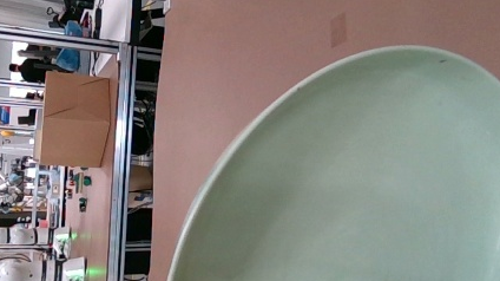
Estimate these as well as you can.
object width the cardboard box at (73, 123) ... 10.8 inches
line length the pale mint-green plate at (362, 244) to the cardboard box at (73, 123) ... 67.1 inches
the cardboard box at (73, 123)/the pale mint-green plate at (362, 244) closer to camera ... The pale mint-green plate
